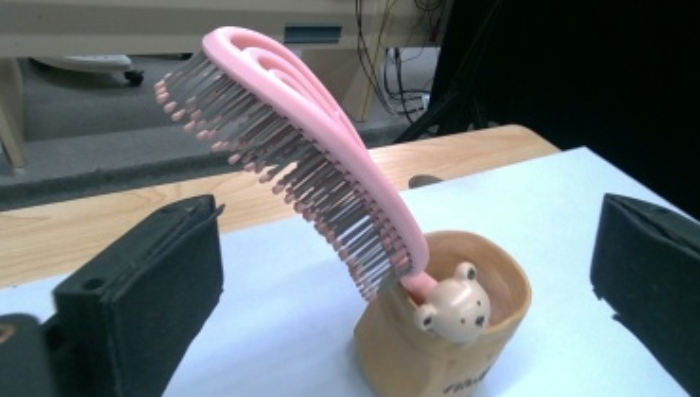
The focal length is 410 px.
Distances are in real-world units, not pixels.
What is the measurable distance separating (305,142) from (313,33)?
137.5cm

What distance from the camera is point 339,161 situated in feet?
0.387

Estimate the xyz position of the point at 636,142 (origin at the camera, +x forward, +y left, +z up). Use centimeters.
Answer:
(117.0, -84.5, 16.4)

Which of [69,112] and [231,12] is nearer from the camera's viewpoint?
[231,12]

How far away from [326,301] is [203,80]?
201 mm

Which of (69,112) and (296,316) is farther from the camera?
(69,112)

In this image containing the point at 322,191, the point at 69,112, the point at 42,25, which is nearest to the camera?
the point at 322,191

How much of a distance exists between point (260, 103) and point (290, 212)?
249 millimetres

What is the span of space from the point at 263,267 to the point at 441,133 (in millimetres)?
1274

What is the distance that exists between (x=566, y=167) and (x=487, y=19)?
94.6cm

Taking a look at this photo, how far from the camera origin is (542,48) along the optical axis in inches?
53.89

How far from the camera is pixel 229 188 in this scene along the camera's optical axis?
379mm

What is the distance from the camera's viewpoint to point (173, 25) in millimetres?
1164

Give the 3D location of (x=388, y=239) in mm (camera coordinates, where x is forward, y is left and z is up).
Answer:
(150, -14, -15)

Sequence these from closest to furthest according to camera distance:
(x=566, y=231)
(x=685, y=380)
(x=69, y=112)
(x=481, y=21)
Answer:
(x=685, y=380), (x=566, y=231), (x=481, y=21), (x=69, y=112)

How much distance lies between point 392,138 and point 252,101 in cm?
159.9

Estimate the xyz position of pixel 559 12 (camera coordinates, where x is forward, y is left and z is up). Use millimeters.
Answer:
(1298, -686, 612)

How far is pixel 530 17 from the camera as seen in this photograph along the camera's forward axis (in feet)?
4.275

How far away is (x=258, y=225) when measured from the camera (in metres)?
0.326

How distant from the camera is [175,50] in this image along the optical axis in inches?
47.85

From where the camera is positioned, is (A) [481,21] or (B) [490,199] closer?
(B) [490,199]

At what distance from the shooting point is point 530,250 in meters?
0.359

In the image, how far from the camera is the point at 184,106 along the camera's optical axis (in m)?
0.113
